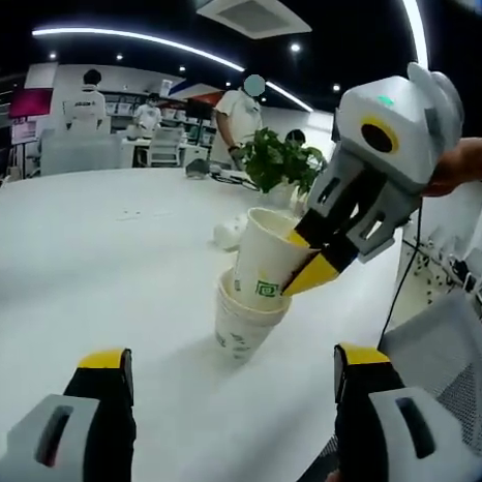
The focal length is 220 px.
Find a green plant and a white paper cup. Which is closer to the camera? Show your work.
Green plant: at (273, 160), depth ≈ 74.3 cm
White paper cup: at (269, 258), depth ≈ 16.4 cm
Depths: 16.4 < 74.3
Answer: white paper cup
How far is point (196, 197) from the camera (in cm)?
76.2
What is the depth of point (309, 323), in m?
0.327
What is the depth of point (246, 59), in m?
3.432
